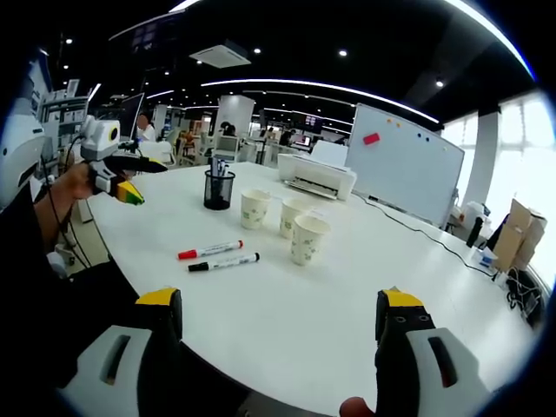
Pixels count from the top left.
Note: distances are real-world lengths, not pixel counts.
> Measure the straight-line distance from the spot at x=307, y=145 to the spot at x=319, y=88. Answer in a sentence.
The estimated distance from the spot at x=319, y=88 to the spot at x=307, y=145 is 96.9 inches.
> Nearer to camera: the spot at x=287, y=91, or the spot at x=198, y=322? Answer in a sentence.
In the depth comparison of the spot at x=287, y=91 and the spot at x=198, y=322, the closer one is the spot at x=198, y=322.
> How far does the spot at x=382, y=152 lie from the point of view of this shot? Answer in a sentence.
The camera's distance to the spot at x=382, y=152 comes out to 40.8 inches.
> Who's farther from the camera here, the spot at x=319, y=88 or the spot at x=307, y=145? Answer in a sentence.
Of the spot at x=319, y=88 and the spot at x=307, y=145, the camera is farther from the spot at x=319, y=88.
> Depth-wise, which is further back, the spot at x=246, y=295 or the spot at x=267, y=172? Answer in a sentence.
Of the two, the spot at x=246, y=295 and the spot at x=267, y=172, the farther is the spot at x=267, y=172.
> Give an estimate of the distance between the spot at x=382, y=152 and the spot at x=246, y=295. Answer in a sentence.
The vector from the spot at x=382, y=152 to the spot at x=246, y=295 has a length of 47.1 inches.
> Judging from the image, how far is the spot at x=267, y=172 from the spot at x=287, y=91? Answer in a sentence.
The estimated distance from the spot at x=287, y=91 to the spot at x=267, y=172 is 187.8 inches.
